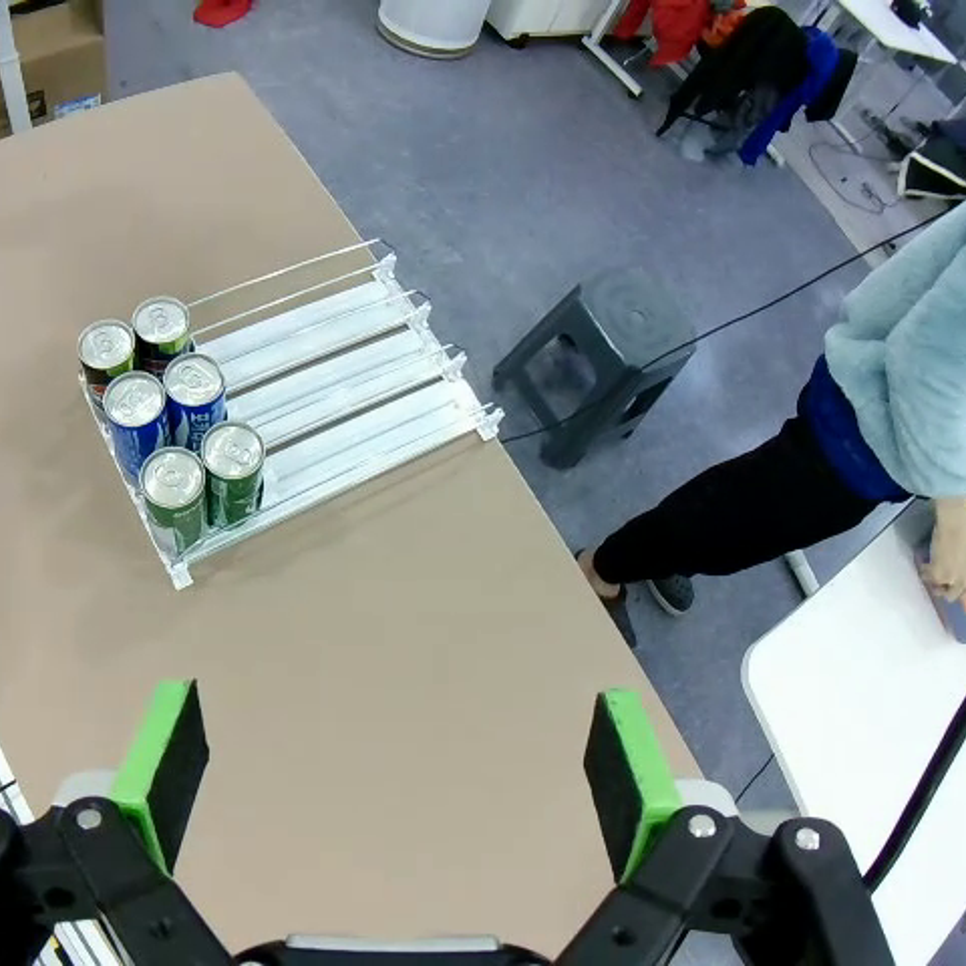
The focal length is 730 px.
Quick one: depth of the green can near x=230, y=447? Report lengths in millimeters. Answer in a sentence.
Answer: Measured from the camera, the green can near x=230, y=447 is 569 mm away.
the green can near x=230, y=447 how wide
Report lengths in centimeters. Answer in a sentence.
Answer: The width across the green can near x=230, y=447 works out to 4.2 cm.
